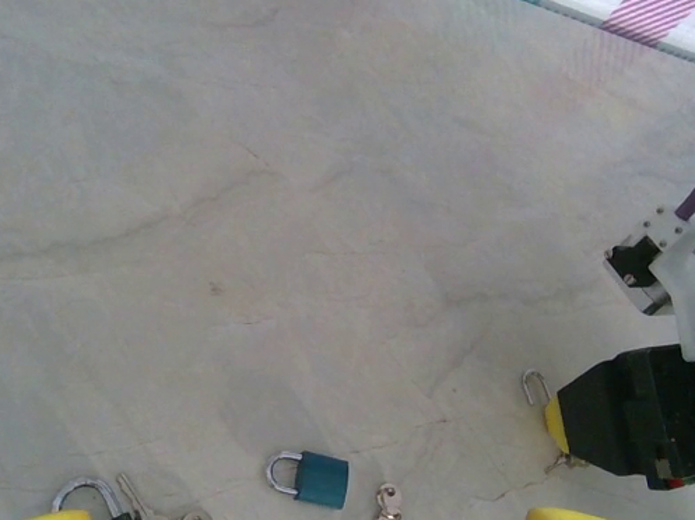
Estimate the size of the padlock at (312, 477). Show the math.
Real span ~ 4.0 cm
Edges: (268, 468), (347, 485)
Span in the image = sqrt((347 - 268)**2 + (485 - 468)**2) = 81 px
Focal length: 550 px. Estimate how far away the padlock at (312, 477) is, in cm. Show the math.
Distance from the camera = focal length * real span / span in the image = 550 * 4.0 / 81 = 27.2 cm
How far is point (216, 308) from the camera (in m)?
0.296
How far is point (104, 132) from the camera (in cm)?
31.1
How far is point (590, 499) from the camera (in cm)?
33.9
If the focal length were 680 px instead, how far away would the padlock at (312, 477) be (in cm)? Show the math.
Distance from the camera = focal length * real span / span in the image = 680 * 4.0 / 81 = 33.6 cm
